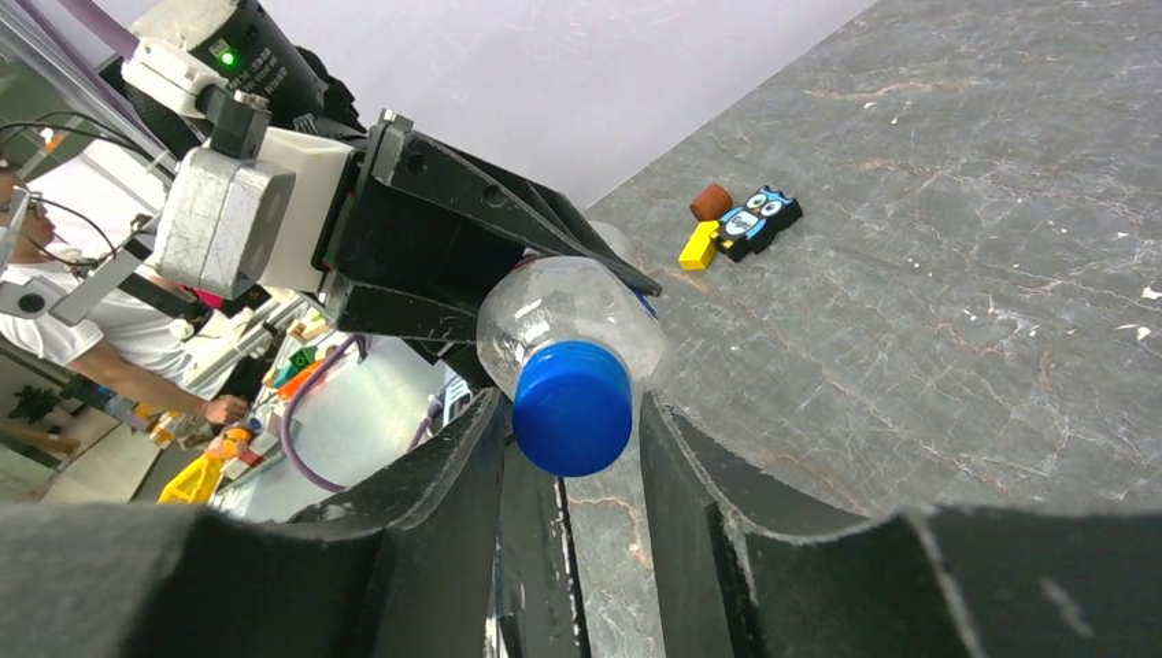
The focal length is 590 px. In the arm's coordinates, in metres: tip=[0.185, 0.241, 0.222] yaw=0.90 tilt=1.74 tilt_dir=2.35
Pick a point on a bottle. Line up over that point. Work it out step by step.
Bottle: pixel (570, 355)
Going straight down, the gripper lands: below the picture
Error right in the picture ≈ 0.005 m
Error up in the picture ≈ 0.005 m
Picture right, in the arm's axes = (cos(yaw), sin(yaw)) = (cos(0.90), sin(0.90)) = (0.622, 0.783)
Picture up, in the arm's axes = (-sin(yaw), cos(yaw)) = (-0.783, 0.622)
Move = error right * picture right + error up * picture up = 0.005 * (0.622, 0.783) + 0.005 * (-0.783, 0.622) = (-0.001, 0.007) m
Goal = tip + move = (0.185, 0.241) + (-0.001, 0.007) = (0.184, 0.248) m
Length of the move = sqrt((-0.001)^2 + 0.007^2) = 0.007 m
Already lined up (within 0.02 m)? 0.007 < 0.02, so yes
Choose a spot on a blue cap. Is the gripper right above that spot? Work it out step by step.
Blue cap: pixel (574, 398)
Going straight down, the gripper lands: below the picture
Error right in the picture ≈ 0.004 m
Error up in the picture ≈ -0.006 m (as if seen from straight overhead; perspective puts the point's pixel above the landing spot)
Picture right, in the arm's axes = (cos(yaw), sin(yaw)) = (cos(0.90), sin(0.90)) = (0.622, 0.783)
Picture up, in the arm's axes = (-sin(yaw), cos(yaw)) = (-0.783, 0.622)
Move = error right * picture right + error up * picture up = 0.004 * (0.622, 0.783) + (-0.006) * (-0.783, 0.622) = (0.007, -0.001) m
Goal = tip + move = (0.185, 0.241) + (0.007, -0.001) = (0.192, 0.240) m
Length of the move = sqrt(0.007^2 + (-0.001)^2) = 0.007 m
Lined up (within 0.02 m)? 0.007 < 0.02, so yes
